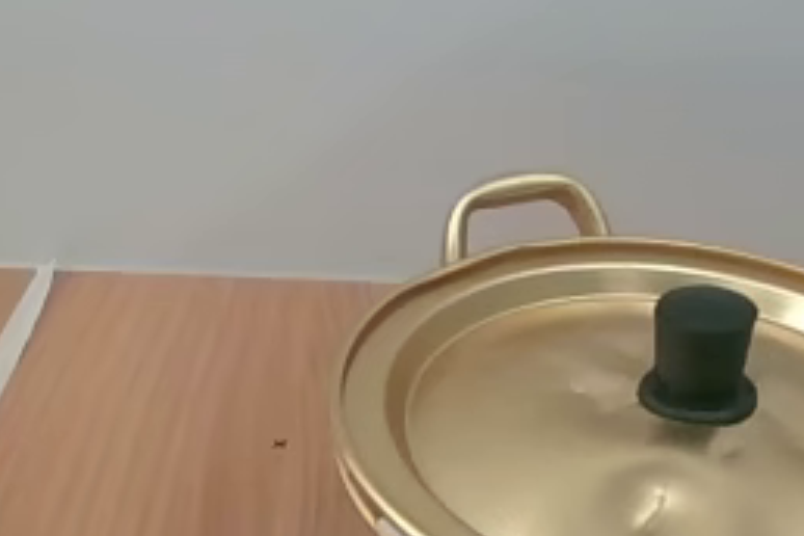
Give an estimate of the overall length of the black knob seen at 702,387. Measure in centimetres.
3.1cm.

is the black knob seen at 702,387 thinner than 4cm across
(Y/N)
Y.

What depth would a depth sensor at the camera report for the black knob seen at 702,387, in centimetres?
27.5cm.

